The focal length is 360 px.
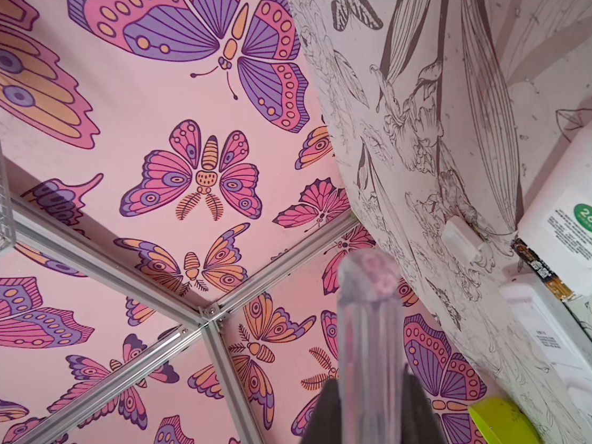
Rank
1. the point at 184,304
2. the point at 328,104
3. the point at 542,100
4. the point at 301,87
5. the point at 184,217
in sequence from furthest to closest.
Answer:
the point at 184,304, the point at 184,217, the point at 301,87, the point at 328,104, the point at 542,100

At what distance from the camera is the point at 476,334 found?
46.2cm

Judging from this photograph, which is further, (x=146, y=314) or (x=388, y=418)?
(x=146, y=314)

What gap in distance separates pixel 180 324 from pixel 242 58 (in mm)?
566

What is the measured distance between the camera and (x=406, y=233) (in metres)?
0.504

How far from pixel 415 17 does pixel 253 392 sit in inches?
28.19

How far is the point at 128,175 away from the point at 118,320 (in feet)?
1.032

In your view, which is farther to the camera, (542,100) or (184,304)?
(184,304)

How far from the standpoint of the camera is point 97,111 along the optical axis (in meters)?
0.477

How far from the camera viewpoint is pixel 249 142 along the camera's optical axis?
597mm

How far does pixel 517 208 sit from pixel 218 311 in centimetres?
71.4

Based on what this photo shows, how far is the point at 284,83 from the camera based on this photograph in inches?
21.55

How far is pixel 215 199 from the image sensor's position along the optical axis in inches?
25.66

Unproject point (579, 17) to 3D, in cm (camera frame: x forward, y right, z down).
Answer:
(11.5, 10.9, -7.4)

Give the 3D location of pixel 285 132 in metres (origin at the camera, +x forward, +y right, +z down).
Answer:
(0.613, -0.015, -0.142)

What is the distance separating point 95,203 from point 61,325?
25.0cm

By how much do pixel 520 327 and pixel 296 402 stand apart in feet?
1.666

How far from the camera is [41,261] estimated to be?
594 mm

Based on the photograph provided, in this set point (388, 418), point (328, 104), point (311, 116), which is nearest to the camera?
point (388, 418)

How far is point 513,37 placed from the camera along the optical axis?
0.150m

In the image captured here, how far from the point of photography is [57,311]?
0.670 metres

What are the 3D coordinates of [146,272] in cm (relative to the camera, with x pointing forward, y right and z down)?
(70.1, -25.0, 7.9)

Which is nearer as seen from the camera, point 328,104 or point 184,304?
point 328,104
